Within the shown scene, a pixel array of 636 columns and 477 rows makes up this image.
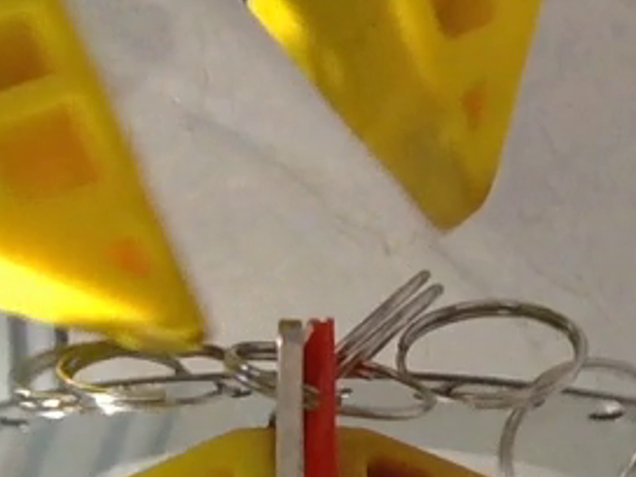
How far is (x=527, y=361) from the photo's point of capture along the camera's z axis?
41.7 centimetres

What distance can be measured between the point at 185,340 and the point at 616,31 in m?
0.45

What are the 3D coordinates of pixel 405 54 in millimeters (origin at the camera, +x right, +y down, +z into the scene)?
(12, -25, 125)

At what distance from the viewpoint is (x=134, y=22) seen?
19.44 inches

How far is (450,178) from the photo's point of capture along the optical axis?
0.421 ft

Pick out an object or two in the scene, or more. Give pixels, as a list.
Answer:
- keyring (485,358)

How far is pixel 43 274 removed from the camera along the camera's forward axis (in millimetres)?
102

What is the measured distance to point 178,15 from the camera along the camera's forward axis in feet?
1.63

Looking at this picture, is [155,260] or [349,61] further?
[349,61]

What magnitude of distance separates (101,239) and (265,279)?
32.8cm

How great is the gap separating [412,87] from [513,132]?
1.162 ft

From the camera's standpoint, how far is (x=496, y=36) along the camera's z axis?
0.408ft

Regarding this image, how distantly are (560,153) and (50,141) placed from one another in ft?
1.29

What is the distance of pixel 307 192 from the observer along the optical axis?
1.480ft

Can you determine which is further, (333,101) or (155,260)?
(333,101)

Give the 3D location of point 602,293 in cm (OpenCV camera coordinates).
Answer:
(13.0, 2.4, 43.2)

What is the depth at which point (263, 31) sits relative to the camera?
49.3cm
